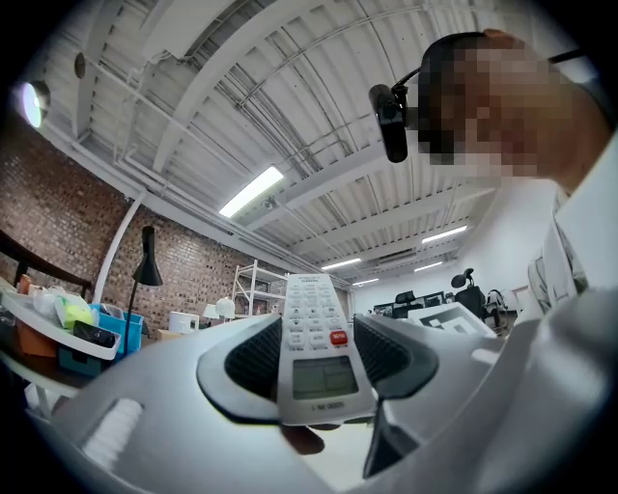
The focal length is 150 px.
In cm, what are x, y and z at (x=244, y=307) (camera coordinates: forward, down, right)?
(256.3, 123.2, -132.4)

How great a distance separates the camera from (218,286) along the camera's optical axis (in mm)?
2361

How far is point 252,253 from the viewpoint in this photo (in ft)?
10.600

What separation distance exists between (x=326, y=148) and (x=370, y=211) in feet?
5.539

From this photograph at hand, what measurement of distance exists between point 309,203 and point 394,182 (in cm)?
159.1

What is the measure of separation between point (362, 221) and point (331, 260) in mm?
2148

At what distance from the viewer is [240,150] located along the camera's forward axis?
5.508 ft

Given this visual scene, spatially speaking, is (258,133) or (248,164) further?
(248,164)

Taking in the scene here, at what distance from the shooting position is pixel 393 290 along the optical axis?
4893 mm

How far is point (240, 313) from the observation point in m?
2.441

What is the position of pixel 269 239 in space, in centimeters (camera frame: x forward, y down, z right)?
(371.8, -11.1, -112.2)

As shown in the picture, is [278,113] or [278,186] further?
[278,186]

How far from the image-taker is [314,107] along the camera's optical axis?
51.60 inches

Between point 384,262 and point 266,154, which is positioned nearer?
point 266,154

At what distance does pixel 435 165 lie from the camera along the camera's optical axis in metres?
1.908

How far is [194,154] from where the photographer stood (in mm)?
1593

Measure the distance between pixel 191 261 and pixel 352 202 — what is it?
3.094 meters

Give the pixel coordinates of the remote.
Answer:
(315, 339)
